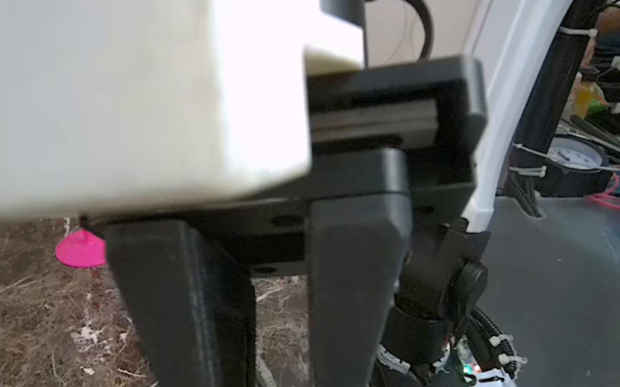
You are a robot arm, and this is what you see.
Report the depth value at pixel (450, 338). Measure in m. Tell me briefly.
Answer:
0.456 metres from the camera.
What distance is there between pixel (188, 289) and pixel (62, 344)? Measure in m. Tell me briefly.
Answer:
Just about 0.421 metres.
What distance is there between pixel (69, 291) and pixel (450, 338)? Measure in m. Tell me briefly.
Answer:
approx 0.384 metres
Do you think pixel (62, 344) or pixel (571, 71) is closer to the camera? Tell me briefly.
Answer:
Should be pixel (62, 344).
